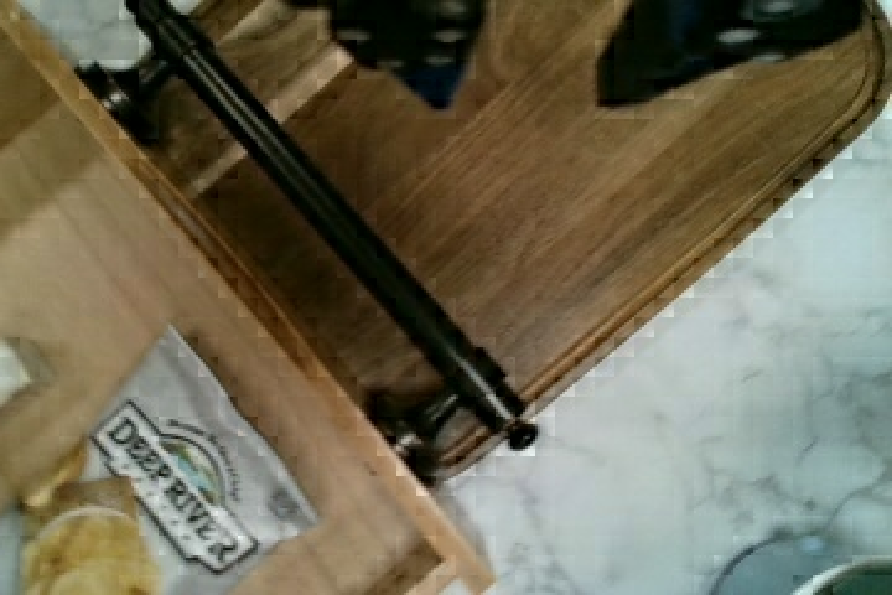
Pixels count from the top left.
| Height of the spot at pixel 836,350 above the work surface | 0.0 cm. |
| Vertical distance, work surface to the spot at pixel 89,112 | 10.7 cm. |
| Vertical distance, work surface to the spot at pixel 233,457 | 5.6 cm. |
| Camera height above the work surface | 44.7 cm. |
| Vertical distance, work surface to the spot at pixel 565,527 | 0.0 cm. |
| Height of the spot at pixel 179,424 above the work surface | 5.8 cm. |
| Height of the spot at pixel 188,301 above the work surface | 3.1 cm. |
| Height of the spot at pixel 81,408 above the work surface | 3.3 cm. |
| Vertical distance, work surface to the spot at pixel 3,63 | 7.4 cm. |
